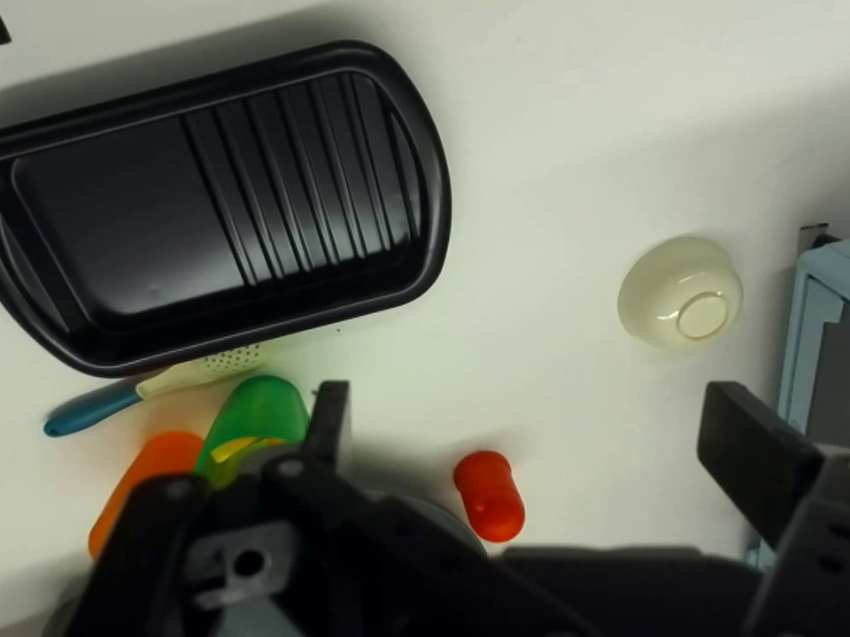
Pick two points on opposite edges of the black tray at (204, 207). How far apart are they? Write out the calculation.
True size ≈ 15.2 cm
Edge pixels: (176, 84), (243, 344)
Size in pixels = sqrt((243 - 176)^2 + (344 - 84)^2) = 268 px
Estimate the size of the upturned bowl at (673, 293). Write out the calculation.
True size ≈ 7.0 cm
Edge pixels: (655, 246), (701, 342)
Size in pixels = sqrt((701 - 655)^2 + (342 - 246)^2) = 106 px
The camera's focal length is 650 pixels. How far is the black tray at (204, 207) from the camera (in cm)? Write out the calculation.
Distance = focal length * true size / size in pixels = 650 * 15.2 / 268 = 36.9 cm
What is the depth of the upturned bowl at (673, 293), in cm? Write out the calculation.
Distance = focal length * true size / size in pixels = 650 * 7.0 / 106 = 42.9 cm
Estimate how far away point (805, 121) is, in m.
0.399
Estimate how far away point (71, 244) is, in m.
0.378
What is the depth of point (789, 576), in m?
0.081
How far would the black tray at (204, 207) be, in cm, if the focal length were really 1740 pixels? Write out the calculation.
Distance = focal length * true size / size in pixels = 1740 * 15.2 / 268 = 98.7 cm
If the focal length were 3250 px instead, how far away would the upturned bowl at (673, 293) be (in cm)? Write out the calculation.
Distance = focal length * true size / size in pixels = 3250 * 7.0 / 106 = 214.6 cm
